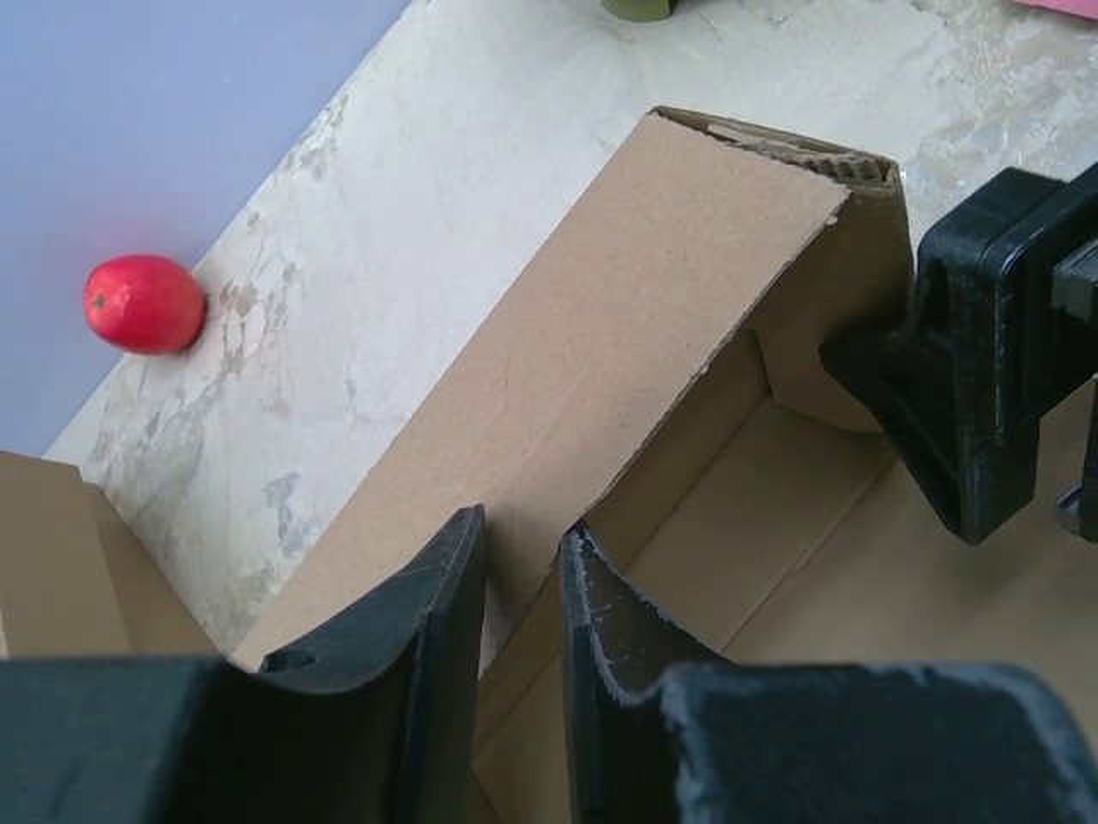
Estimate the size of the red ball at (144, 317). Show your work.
Physical size ≈ 7.4 cm
Edge pixels: (144, 254), (144, 354)
Size in the image = 354 − 254 = 100 px
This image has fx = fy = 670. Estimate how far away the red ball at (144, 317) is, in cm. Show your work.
Distance = focal length × physical size / size in the image = 670 × 7.4 / 100 = 49.6 cm
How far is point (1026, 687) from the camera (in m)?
0.033
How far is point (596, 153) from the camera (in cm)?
39.6
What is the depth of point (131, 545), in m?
0.479
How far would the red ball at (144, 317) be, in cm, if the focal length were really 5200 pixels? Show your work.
Distance = focal length × physical size / size in the image = 5200 × 7.4 / 100 = 384.8 cm
